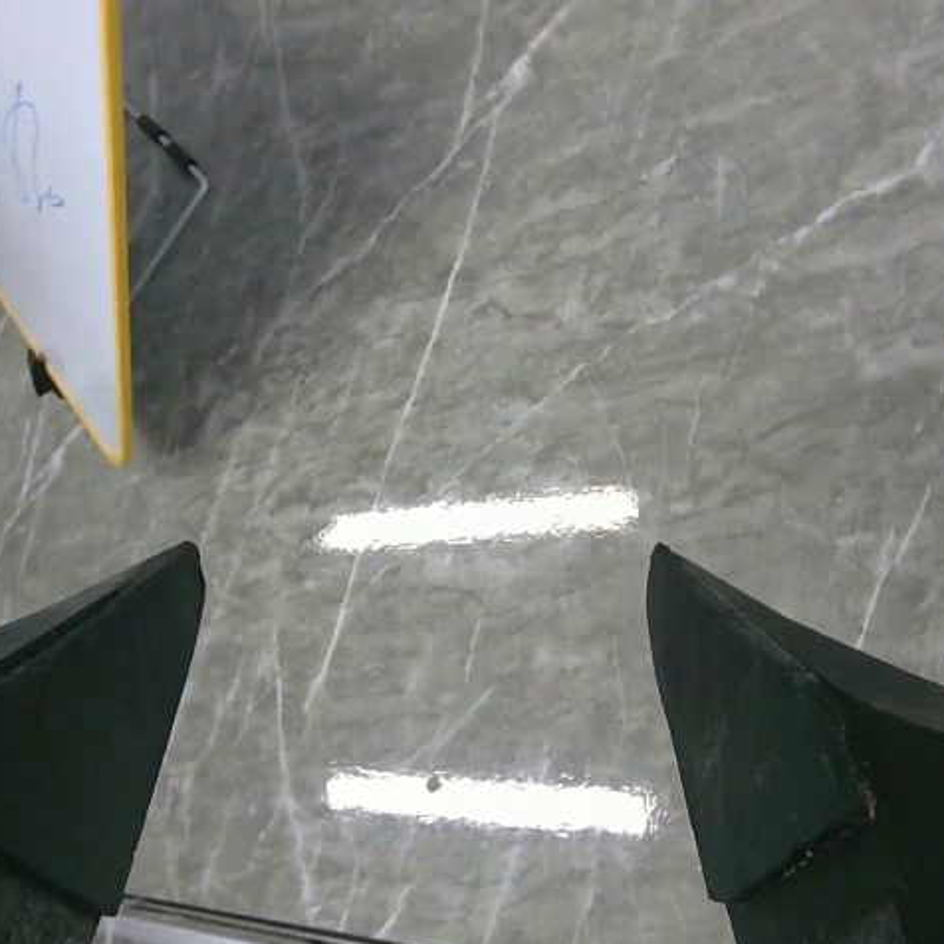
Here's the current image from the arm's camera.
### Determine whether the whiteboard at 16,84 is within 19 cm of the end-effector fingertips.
No

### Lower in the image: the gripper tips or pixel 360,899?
Pixel 360,899

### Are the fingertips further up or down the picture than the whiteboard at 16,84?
Down

